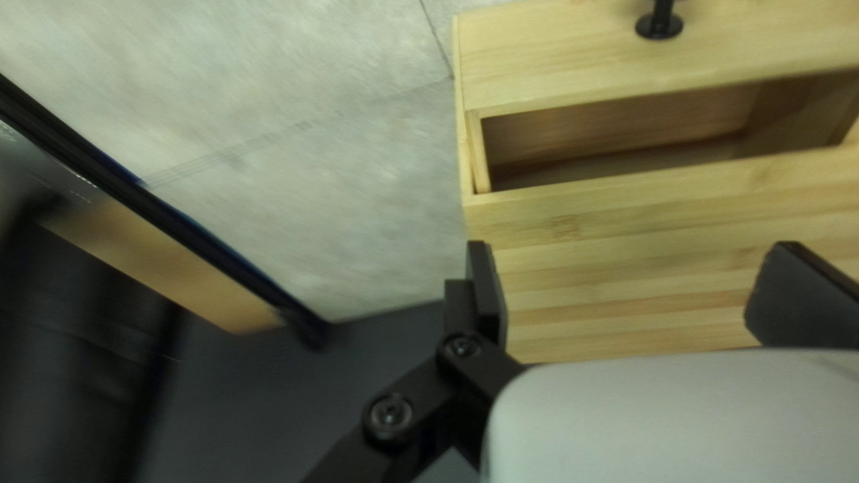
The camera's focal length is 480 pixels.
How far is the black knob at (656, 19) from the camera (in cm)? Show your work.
True size ≈ 1.6 cm
Edges: (638, 19), (682, 19)
Size in pixels = 682 − 638 = 44 px
Distance from the camera = focal length × true size ÷ size in pixels = 480 × 1.6 ÷ 44 = 17.5 cm
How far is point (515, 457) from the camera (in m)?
0.068
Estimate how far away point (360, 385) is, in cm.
65.6
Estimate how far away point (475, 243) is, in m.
0.138
